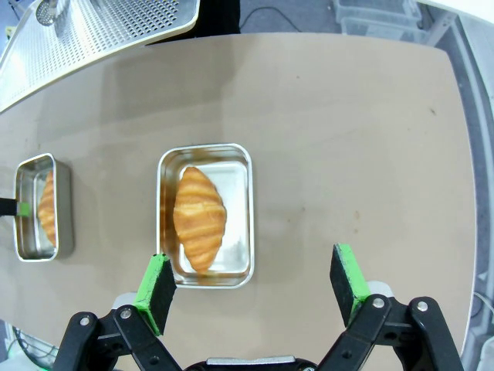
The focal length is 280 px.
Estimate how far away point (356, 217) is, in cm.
37.8
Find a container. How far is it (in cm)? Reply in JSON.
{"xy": [225, 164], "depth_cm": 40.5}
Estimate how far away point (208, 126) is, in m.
0.422
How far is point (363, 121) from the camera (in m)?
0.394
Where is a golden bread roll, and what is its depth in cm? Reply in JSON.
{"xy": [199, 212], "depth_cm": 35.6}
